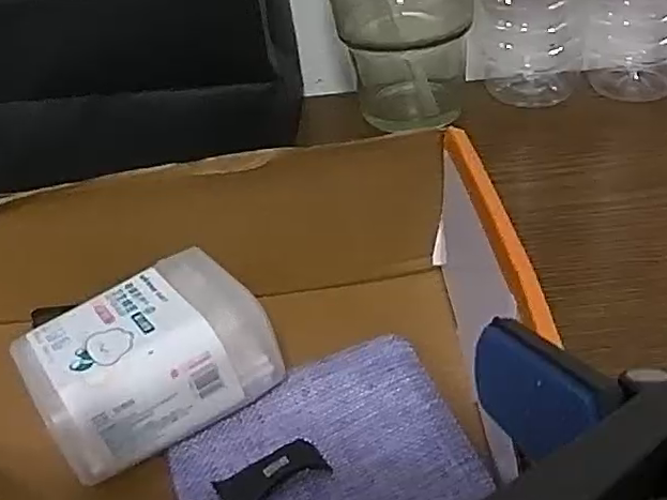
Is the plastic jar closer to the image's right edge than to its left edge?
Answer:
No
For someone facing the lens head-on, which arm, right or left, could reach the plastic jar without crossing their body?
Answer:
Right
